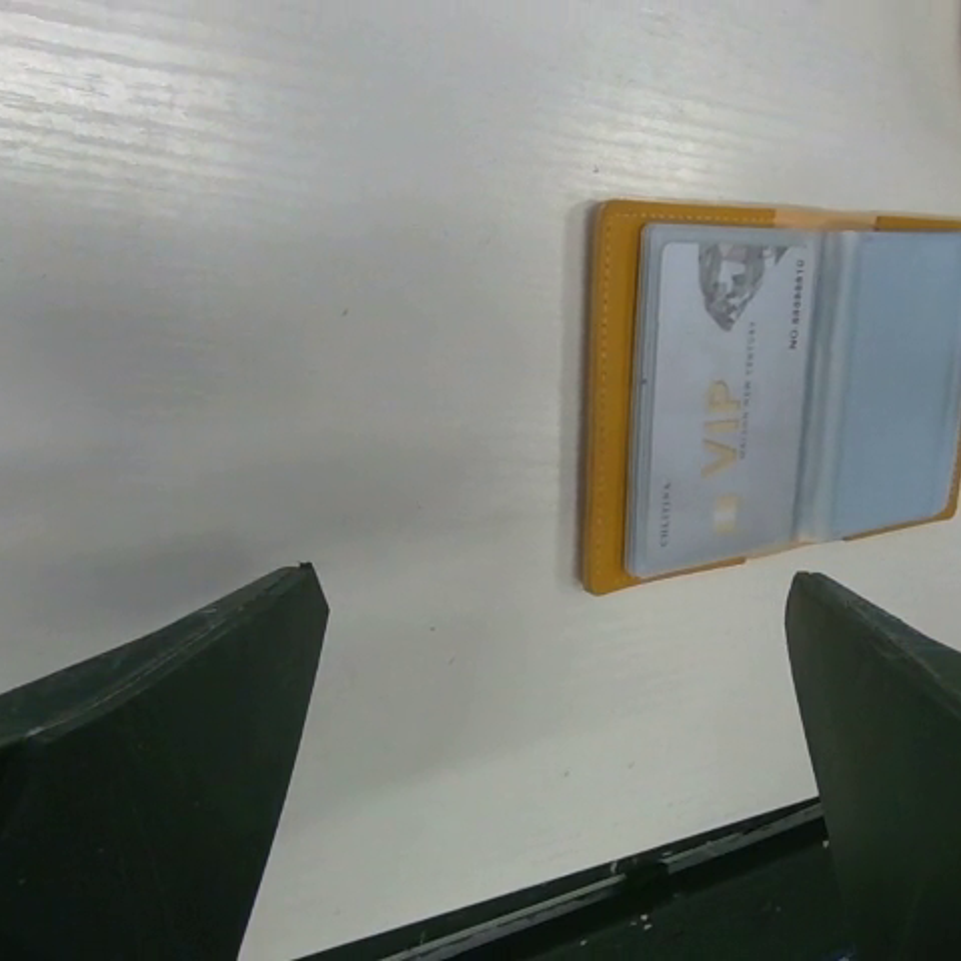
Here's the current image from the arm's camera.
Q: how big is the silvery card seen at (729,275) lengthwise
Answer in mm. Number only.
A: 92
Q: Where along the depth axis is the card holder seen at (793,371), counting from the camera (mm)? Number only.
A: 249
